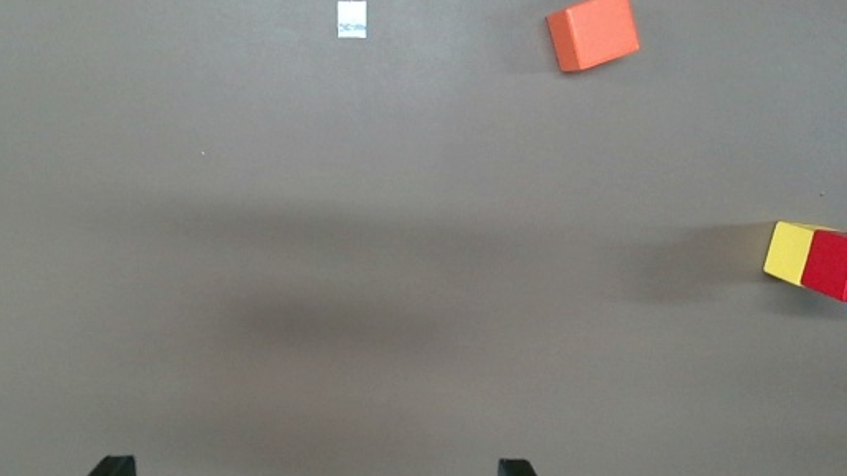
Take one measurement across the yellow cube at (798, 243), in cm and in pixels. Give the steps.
Real span ≈ 5.3 cm
Edge pixels: (785, 279), (806, 223)
Span in the image = √((806 - 785)² + (279 - 223)²) = 60 px
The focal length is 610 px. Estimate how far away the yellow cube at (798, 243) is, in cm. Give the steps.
Distance from the camera = focal length · real span / span in the image = 610 · 5.3 / 60 = 53.9 cm
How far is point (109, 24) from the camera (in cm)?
50.6
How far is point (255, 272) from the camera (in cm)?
55.6
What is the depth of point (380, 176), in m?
0.538
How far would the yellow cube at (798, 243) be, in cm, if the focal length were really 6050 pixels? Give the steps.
Distance from the camera = focal length · real span / span in the image = 6050 · 5.3 / 60 = 534.4 cm
